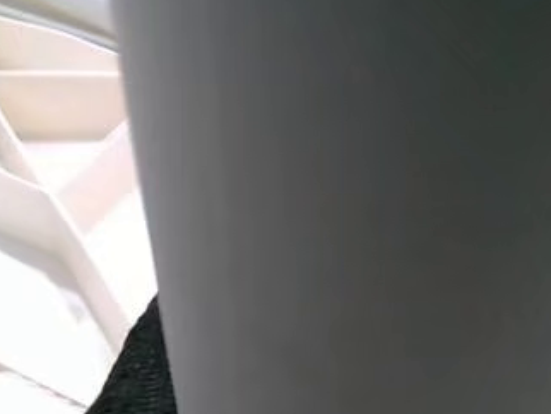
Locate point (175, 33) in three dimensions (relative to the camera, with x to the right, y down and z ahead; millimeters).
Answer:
(-6, -11, 47)

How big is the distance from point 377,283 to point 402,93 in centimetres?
1.3

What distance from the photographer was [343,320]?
49 millimetres

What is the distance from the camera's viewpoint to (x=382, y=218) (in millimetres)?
45

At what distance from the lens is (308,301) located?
0.162ft

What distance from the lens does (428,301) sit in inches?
1.83

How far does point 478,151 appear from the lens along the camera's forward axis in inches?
1.62

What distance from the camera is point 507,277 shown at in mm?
45

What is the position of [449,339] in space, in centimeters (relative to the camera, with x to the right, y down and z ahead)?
(1.2, 0.9, 4.8)

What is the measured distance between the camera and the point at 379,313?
4.8 cm

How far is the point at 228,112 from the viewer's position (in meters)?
0.05

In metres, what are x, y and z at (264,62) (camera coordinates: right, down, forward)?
(-0.001, -0.009, 0.043)

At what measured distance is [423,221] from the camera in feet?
0.14
